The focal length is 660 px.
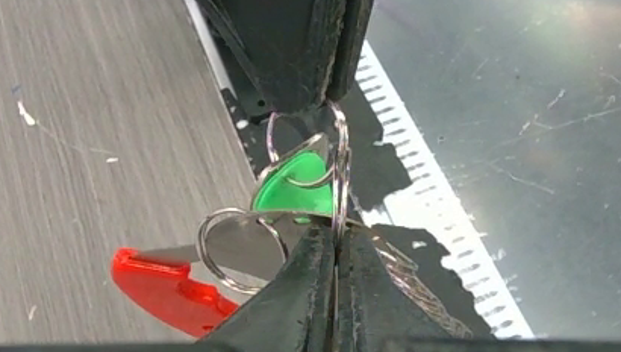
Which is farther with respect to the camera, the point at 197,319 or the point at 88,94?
the point at 88,94

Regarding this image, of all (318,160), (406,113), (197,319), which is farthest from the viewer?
(406,113)

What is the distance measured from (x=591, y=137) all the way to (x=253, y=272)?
0.406 metres

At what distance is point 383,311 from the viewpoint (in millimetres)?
94

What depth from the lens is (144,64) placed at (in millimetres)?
553

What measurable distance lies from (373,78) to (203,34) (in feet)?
0.499

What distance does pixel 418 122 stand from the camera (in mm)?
507

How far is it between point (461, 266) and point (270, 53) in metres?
0.342

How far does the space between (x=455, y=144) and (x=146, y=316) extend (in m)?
0.255

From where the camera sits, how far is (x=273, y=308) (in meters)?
0.096

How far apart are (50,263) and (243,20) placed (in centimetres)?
38.9

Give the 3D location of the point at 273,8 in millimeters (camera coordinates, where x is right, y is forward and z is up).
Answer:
(-7, 132, 34)

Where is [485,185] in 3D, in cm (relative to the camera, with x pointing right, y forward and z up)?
(12.9, 47.7, -0.7)

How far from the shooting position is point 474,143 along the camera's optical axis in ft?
1.620

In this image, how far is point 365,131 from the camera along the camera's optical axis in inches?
19.90

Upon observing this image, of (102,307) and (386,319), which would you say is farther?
(102,307)

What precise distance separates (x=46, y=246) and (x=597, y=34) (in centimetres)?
46.7

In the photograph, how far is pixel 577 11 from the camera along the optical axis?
21.58 inches

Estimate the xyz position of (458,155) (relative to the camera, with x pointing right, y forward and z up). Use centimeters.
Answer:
(11.2, 49.0, 1.5)

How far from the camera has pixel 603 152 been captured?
1.584 feet

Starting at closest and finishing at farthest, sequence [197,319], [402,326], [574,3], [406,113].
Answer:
[402,326] → [197,319] → [406,113] → [574,3]

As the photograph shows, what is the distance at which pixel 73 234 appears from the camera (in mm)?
484

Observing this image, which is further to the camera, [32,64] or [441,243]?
[32,64]
